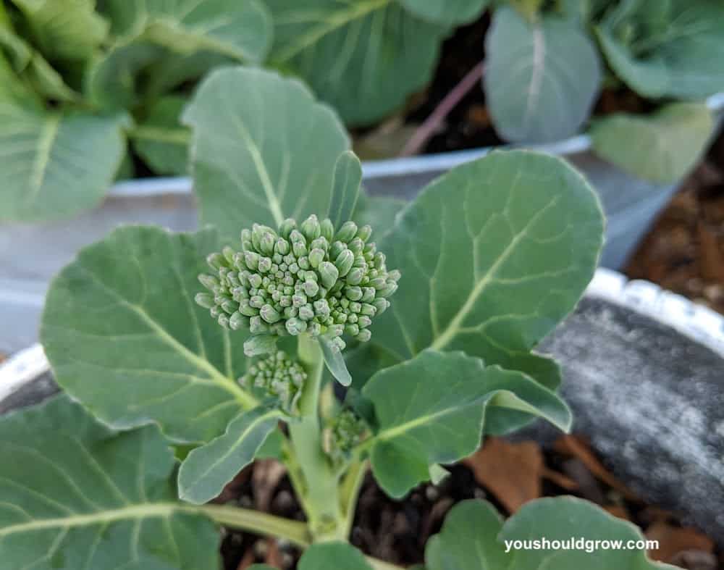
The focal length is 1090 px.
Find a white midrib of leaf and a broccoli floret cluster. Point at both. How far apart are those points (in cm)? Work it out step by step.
White midrib of leaf: pixel (179, 347), depth ≈ 35.2 cm
Broccoli floret cluster: pixel (300, 282), depth ≈ 29.2 cm
Difference across the image ≈ 4.7 cm
Depth difference = 35.2 − 29.2 = 6.0 cm
Total distance = √(difference across the image² + depth difference²) = √(4.7² + 6.0²) = 7.6 cm
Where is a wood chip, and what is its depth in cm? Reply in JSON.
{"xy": [591, 463], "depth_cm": 43.0}
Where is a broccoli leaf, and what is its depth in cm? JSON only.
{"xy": [491, 261], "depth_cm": 35.3}
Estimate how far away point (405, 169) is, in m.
0.501
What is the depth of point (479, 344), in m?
0.358
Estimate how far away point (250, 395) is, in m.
0.357
